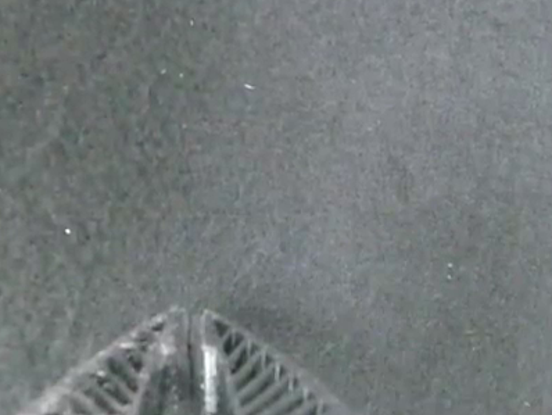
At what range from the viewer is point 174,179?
14.4 centimetres

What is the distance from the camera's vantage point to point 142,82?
146 millimetres

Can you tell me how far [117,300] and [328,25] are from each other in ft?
0.278

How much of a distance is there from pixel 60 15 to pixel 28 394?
8.4 cm

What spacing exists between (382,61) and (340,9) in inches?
0.66

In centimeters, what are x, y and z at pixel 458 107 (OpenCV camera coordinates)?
(4.7, -2.5, 16.7)

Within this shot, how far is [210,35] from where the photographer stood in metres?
0.152

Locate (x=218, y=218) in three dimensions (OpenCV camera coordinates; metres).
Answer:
(-0.013, 0.003, 0.146)

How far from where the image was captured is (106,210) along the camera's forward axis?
0.454 feet

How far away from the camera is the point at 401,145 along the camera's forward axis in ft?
0.529

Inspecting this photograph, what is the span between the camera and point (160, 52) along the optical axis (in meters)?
0.148

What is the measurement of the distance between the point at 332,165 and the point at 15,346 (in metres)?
0.083

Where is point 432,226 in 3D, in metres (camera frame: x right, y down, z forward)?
(0.039, 0.005, 0.160)

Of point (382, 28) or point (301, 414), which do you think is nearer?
point (301, 414)

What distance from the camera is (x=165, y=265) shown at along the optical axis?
0.141 meters

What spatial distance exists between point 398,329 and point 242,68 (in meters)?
0.074

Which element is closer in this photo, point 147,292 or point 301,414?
point 301,414

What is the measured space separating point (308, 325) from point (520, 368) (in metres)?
0.057

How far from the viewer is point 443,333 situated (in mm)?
157

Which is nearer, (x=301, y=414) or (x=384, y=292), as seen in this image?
(x=301, y=414)

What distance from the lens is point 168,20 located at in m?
0.150
